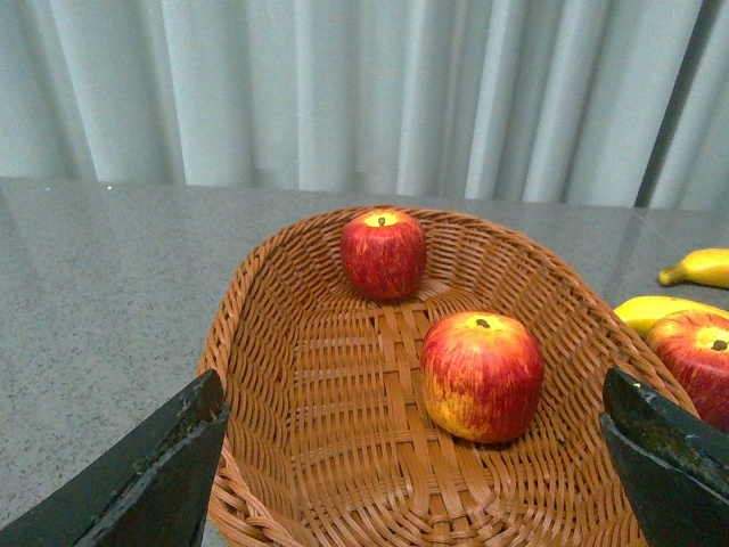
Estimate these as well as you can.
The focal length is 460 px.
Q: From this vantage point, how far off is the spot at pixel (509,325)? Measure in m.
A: 0.246m
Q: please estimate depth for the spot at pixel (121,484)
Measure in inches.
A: 2.5in
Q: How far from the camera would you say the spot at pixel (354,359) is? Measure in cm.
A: 31.8cm
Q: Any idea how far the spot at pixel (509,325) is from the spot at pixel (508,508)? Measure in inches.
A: 3.6in
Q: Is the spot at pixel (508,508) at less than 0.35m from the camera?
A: Yes
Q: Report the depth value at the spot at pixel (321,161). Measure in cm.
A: 63.6cm
